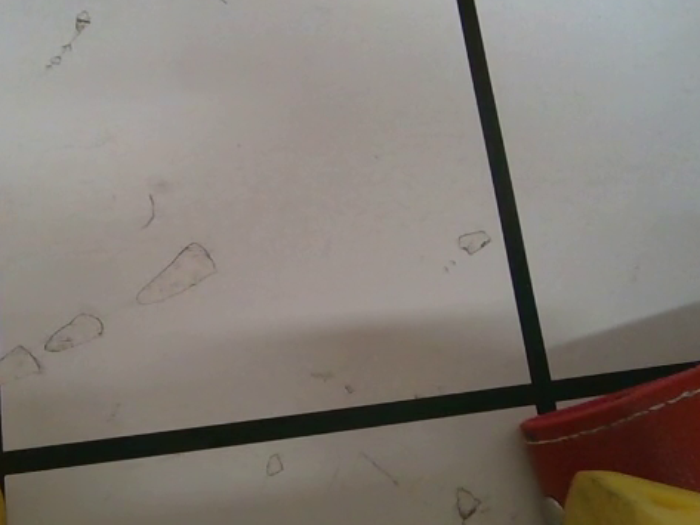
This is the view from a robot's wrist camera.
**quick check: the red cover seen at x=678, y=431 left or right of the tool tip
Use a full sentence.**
The red cover seen at x=678, y=431 lies to the gripper's right.

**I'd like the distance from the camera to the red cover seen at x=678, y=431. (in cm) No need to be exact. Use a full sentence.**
The depth of the red cover seen at x=678, y=431 is 9 cm.

